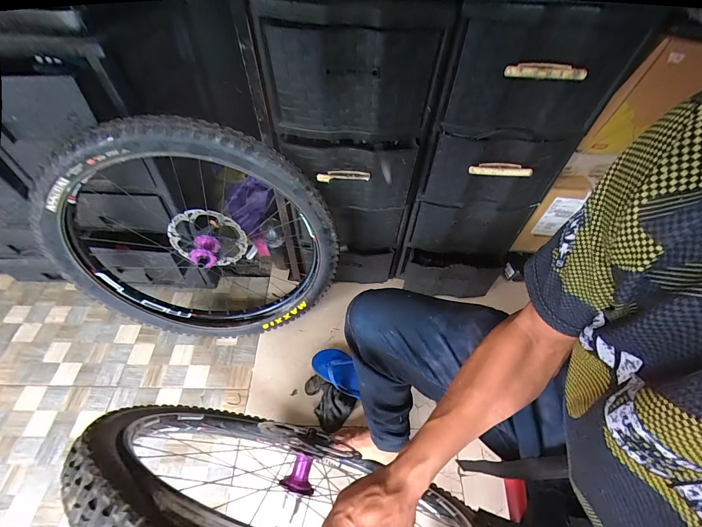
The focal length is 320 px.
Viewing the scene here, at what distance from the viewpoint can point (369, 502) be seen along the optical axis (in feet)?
1.095

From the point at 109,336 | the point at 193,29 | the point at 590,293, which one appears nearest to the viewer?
the point at 590,293

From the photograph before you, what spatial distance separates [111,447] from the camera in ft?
1.335

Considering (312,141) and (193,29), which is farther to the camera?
(193,29)

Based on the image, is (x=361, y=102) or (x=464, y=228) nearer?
(x=361, y=102)

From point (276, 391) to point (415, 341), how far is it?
63.4 cm

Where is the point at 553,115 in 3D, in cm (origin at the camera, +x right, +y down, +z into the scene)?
(40.3, -29.4, 63.7)

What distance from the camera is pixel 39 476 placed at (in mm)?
831

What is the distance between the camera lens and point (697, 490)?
0.201m

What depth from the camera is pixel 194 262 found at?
84.0 cm

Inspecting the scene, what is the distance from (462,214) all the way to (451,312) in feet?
1.493

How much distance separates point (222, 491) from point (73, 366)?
2.038 feet

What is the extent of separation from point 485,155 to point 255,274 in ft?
2.893

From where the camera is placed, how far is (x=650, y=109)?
68.8 cm

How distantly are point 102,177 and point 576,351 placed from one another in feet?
3.336

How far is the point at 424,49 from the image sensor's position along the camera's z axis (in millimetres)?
528

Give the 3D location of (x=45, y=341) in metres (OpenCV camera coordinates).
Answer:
(-1.002, 0.254, 1.049)

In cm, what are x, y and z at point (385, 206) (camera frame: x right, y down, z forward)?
(8.8, -14.9, 83.0)

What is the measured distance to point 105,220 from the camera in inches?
35.51

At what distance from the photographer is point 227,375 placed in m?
0.996

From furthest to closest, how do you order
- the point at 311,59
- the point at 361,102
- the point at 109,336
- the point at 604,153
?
the point at 109,336 → the point at 604,153 → the point at 361,102 → the point at 311,59

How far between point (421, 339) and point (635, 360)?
27.5 cm

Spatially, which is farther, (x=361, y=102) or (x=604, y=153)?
(x=604, y=153)
